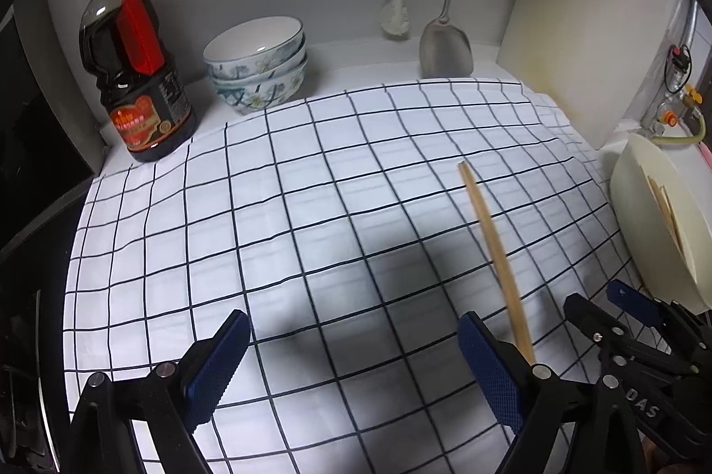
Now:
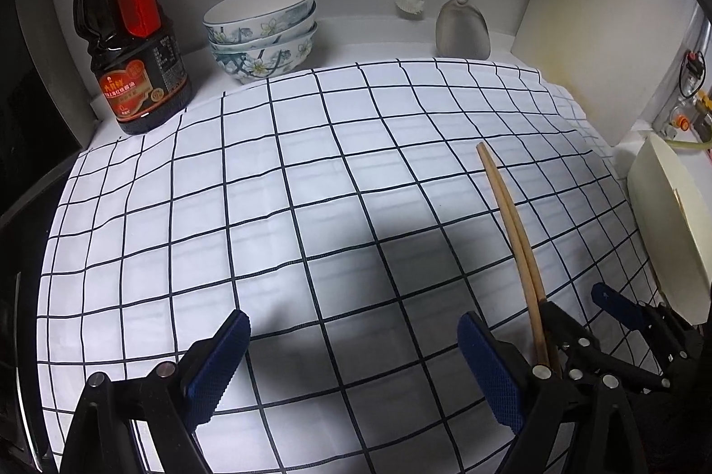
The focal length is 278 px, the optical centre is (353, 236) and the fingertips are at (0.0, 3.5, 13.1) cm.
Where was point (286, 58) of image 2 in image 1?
[281, 90]
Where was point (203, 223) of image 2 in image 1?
[215, 245]
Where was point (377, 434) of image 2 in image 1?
[367, 418]
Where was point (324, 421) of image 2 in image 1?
[322, 408]
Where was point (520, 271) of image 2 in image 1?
[497, 276]
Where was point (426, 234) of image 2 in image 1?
[407, 248]
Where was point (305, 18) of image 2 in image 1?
[296, 53]
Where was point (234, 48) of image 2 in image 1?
[233, 84]
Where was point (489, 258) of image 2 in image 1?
[465, 266]
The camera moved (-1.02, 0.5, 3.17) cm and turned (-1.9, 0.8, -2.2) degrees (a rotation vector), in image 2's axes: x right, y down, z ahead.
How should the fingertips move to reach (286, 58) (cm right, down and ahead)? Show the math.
In image 1: (281, 90)
Lens distortion: too large to triangulate
Depth ≈ 22.6 cm
Right of the camera ≈ -6.6 cm
Down from the camera ≈ -17.5 cm
From the fingertips = (right, down, depth) − fingertips = (-6.6, -17.5, 22.6) − (0.0, 3.5, 13.1) = (-6.6, -21.0, 9.5) cm
Is that point where the fingertips would close? no
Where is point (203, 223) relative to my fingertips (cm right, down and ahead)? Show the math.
In image 1: (215, 245)
Lens distortion: too large to triangulate
Depth ≈ 17.6 cm
Right of the camera ≈ -10.7 cm
Down from the camera ≈ -0.9 cm
From the fingertips = (right, down, depth) − fingertips = (-10.7, -0.9, 17.6) − (0.0, 3.5, 13.1) = (-10.7, -4.4, 4.5) cm
Is that point where the fingertips would close? no
